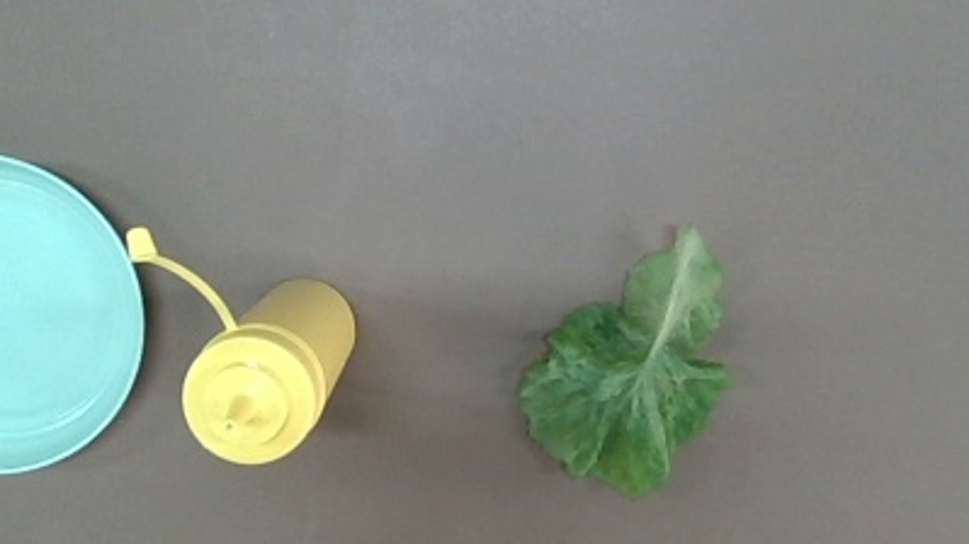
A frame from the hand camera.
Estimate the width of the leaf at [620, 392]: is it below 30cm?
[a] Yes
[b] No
[a]
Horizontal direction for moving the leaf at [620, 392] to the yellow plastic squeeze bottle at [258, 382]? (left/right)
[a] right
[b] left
[b]
